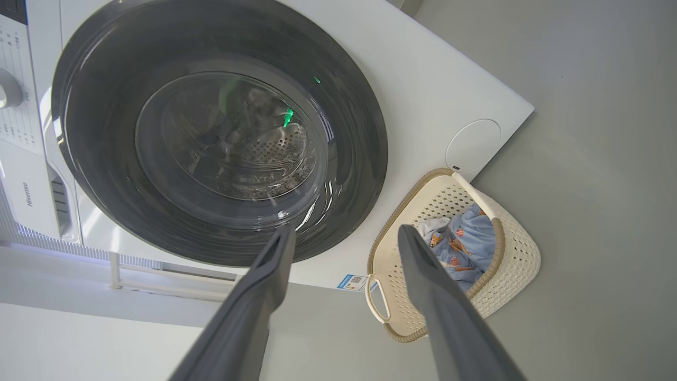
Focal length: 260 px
* **closer to camera (the surface at 392,127 vs the surface at 513,36):** the surface at 392,127
* **closer to camera (the surface at 318,365 vs the surface at 594,348):** the surface at 594,348
* **closer to camera (the surface at 366,328 vs the surface at 103,218):** the surface at 103,218
* **depth of the surface at 508,117:** 439 mm
* **Euclidean distance the surface at 513,36 to the surface at 594,348:** 568 mm
